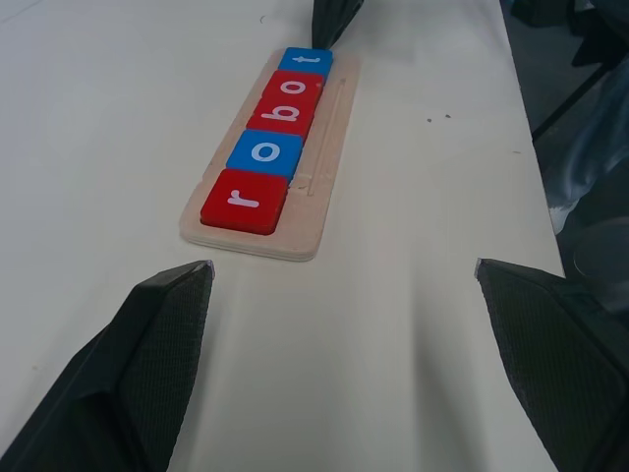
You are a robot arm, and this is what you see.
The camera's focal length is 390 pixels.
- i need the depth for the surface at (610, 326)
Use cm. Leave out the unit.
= 6.6
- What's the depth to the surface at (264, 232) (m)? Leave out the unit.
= 0.188
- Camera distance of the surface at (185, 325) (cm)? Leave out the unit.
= 8.3
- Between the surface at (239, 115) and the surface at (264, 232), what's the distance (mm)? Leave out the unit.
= 106
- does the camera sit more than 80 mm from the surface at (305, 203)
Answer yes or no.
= Yes.
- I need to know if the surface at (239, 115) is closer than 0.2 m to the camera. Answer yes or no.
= No.
